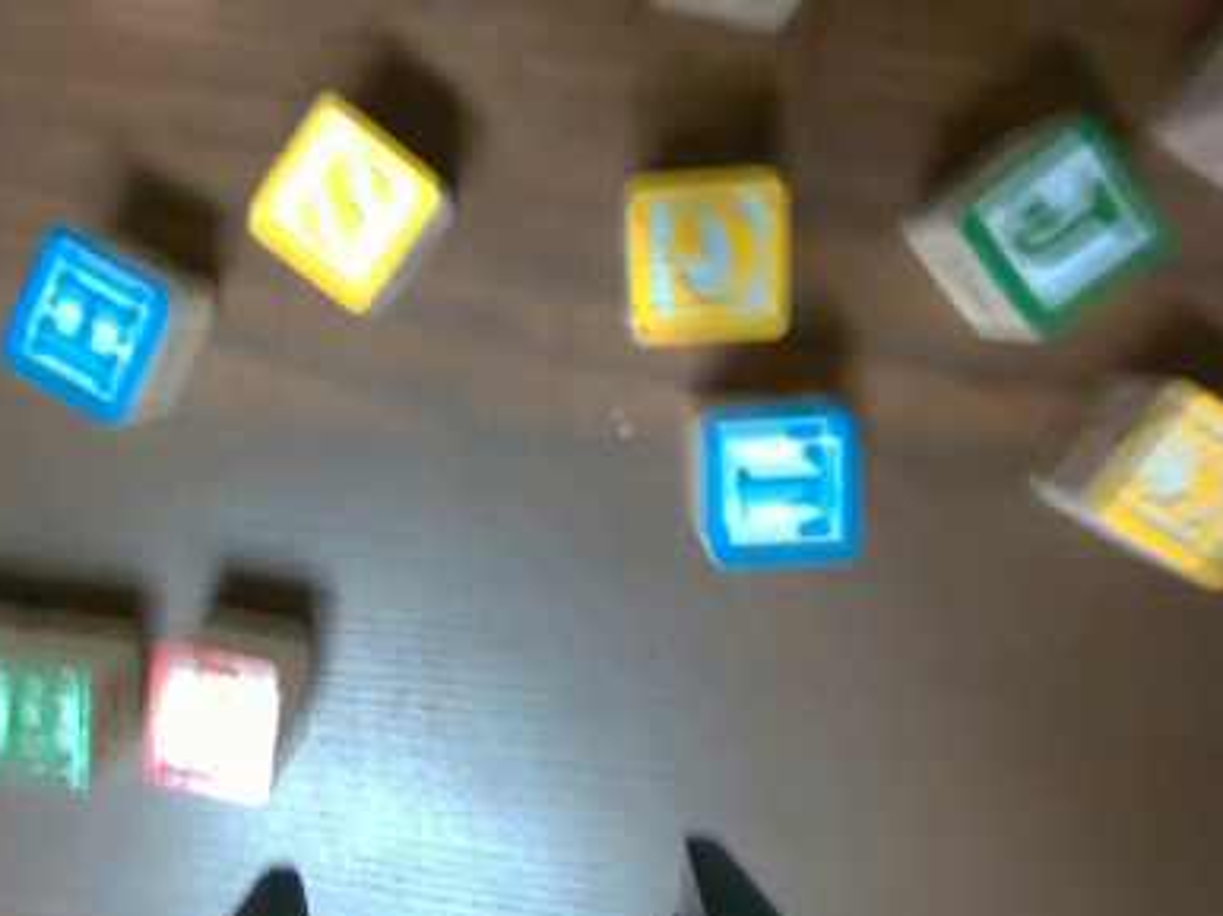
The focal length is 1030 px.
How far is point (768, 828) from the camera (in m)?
0.262
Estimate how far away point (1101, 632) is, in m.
0.242
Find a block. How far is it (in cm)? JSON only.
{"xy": [350, 217], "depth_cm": 20.7}
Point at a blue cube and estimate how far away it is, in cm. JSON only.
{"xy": [771, 448], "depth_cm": 21.0}
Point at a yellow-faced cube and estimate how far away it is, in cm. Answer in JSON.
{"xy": [708, 217], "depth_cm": 20.0}
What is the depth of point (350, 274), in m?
0.210
